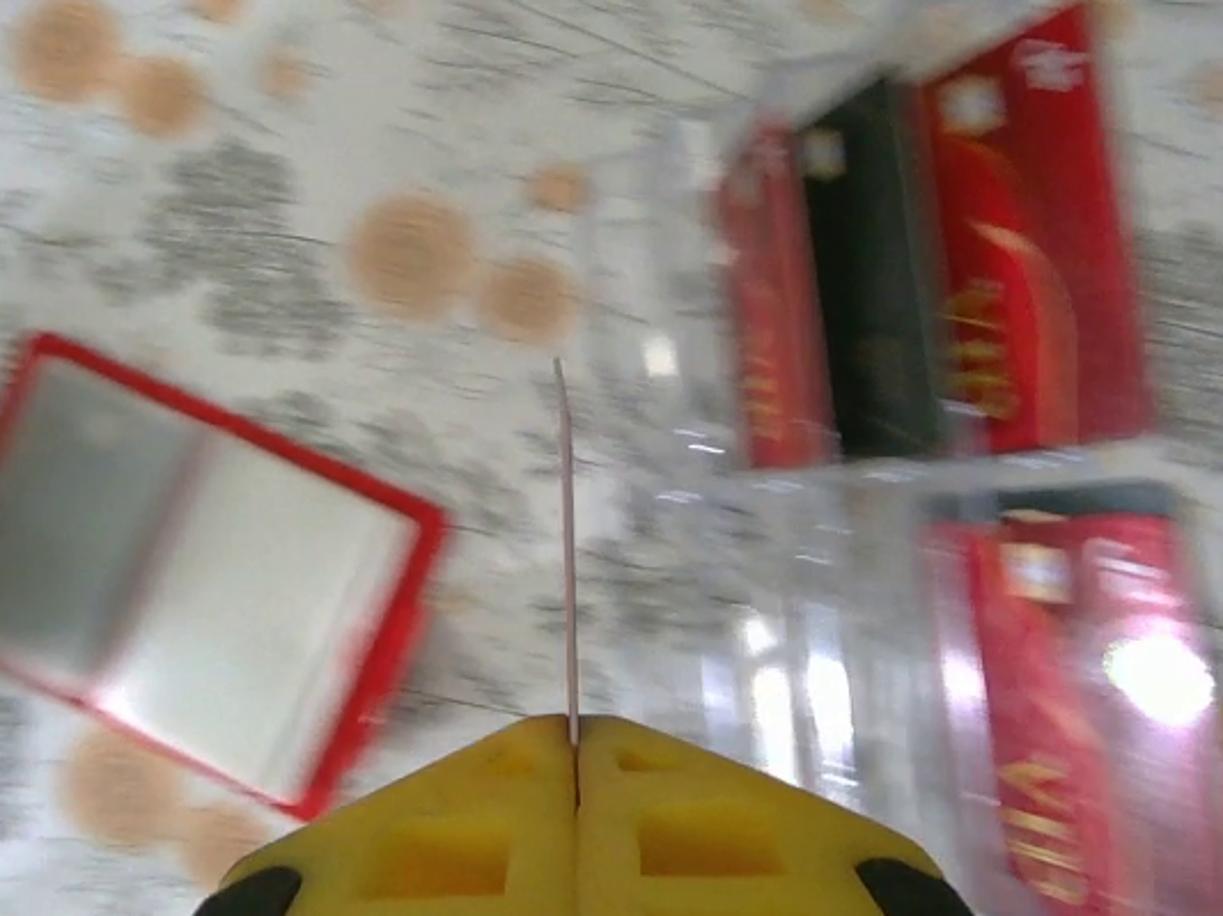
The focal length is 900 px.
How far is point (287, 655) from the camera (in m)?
0.286
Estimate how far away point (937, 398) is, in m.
0.187
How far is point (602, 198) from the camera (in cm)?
28.9
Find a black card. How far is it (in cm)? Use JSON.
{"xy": [857, 150], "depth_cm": 20.2}
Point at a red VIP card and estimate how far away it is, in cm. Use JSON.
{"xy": [1033, 230], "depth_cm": 17.8}
